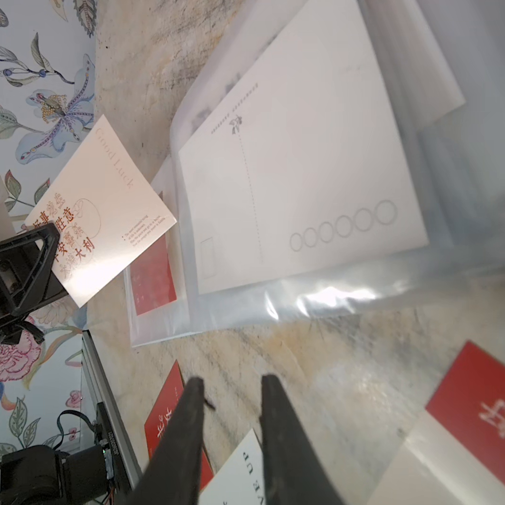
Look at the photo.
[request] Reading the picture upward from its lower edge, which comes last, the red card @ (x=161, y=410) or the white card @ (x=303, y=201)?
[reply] The white card.
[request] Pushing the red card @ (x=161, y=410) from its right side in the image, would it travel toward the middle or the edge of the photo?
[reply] The edge.
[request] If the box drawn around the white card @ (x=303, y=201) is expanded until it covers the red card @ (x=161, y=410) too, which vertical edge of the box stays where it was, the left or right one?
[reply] Right.
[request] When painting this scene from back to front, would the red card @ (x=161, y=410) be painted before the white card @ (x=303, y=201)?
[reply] Yes.
